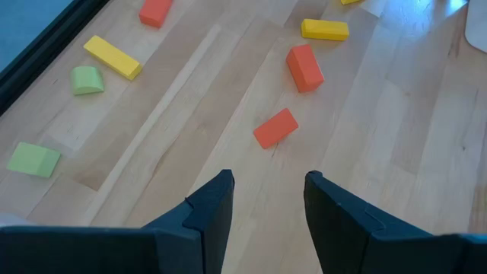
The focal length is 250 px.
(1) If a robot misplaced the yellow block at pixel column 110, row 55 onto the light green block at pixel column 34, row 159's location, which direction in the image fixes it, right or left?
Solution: right
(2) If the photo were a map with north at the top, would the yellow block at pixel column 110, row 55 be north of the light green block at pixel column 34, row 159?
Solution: yes
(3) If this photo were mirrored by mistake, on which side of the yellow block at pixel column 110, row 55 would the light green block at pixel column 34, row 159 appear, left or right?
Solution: right
